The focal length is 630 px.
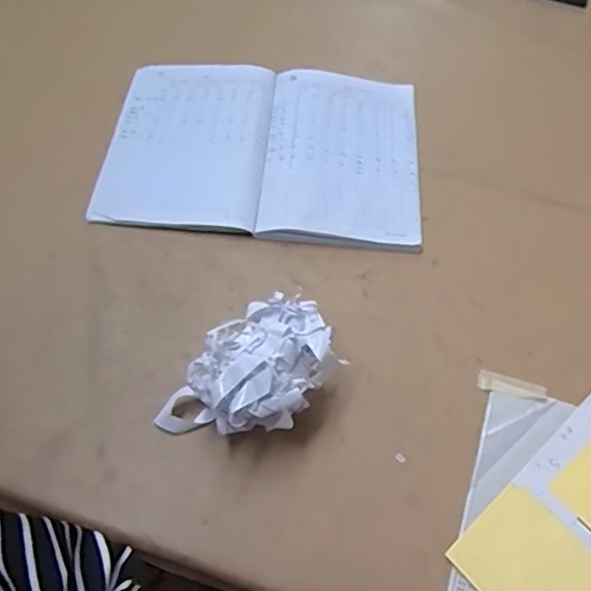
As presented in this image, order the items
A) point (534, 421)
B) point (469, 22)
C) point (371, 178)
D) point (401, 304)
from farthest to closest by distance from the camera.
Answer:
1. point (469, 22)
2. point (371, 178)
3. point (401, 304)
4. point (534, 421)

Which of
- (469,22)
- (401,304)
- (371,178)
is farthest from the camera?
(469,22)

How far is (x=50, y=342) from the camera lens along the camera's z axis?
1.833 feet

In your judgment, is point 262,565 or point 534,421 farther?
point 534,421

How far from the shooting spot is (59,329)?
56.4cm

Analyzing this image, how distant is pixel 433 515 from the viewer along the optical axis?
1.609ft

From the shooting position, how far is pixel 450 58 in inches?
33.09

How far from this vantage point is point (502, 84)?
80.7 cm

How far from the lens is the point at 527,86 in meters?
0.804

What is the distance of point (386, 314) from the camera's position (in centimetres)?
59.6

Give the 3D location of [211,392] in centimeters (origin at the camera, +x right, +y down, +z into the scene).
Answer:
(-6.2, 7.2, 46.5)

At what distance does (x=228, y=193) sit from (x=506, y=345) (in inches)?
12.25

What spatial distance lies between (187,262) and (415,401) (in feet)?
0.839

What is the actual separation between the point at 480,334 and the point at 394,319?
3.18 inches

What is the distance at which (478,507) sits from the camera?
0.490 meters

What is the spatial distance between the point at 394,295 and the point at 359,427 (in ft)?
0.468

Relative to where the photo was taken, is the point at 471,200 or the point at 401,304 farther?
the point at 471,200

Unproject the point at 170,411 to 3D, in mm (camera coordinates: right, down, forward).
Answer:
(-103, 95, 515)

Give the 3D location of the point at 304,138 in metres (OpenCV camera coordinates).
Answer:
(0.010, -0.173, 0.690)

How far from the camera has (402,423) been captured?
533 millimetres

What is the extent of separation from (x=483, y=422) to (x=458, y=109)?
0.407 m

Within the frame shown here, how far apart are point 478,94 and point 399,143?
0.561 feet

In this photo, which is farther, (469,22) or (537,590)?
(469,22)
